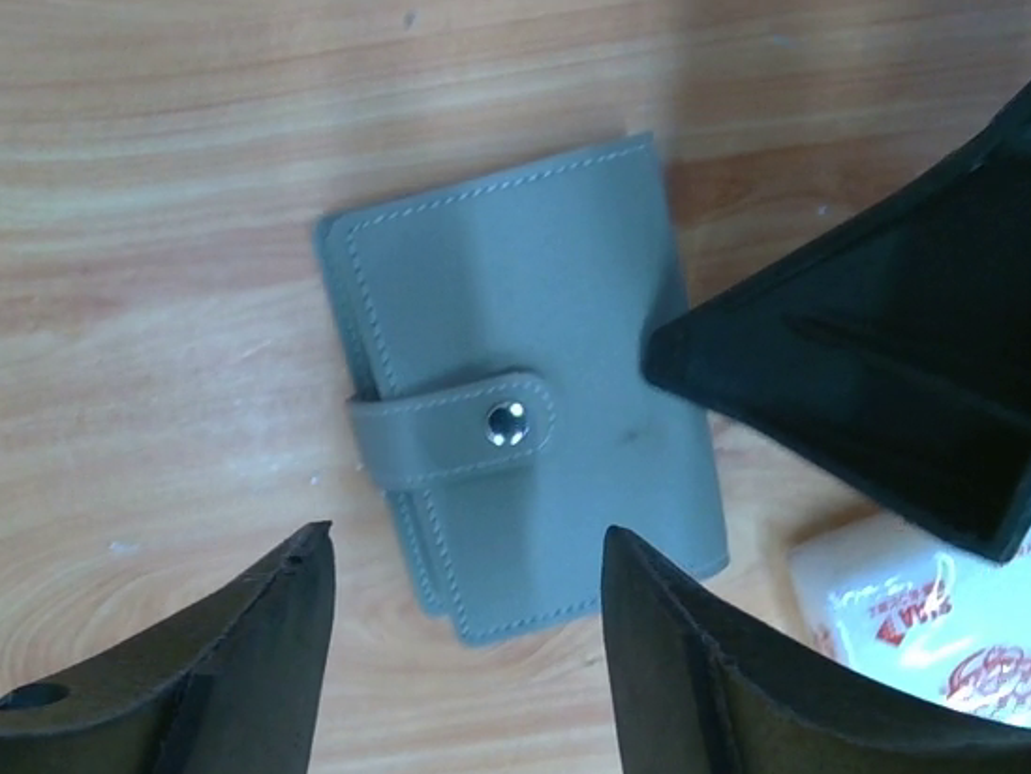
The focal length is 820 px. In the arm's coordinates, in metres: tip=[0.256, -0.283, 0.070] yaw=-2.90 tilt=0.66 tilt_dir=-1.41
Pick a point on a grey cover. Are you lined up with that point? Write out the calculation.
Grey cover: pixel (506, 284)
Where the gripper would land if lowered straight down: (454, 485)
Gap right in the image ≈ 0.011 m
Gap up in the image ≈ 0.046 m
Image right, in the arm's axes = (cos(yaw), sin(yaw)) = (cos(-2.90), sin(-2.90)) = (-0.971, -0.239)
Image up, in the arm's axes = (-sin(yaw), cos(yaw)) = (0.239, -0.971)
Move = gap right * image right + gap up * image up = 0.011 * (-0.971, -0.239) + 0.046 * (0.239, -0.971) = (0.000, -0.047) m
Target = tip + move = (0.256, -0.283) + (0.000, -0.047) = (0.256, -0.330) m
Length of the move = sqrt(0.000^2 + (-0.047)^2) = 0.047 m
Lined up (within 0.02 m)? 0.047 >= 0.02, so no
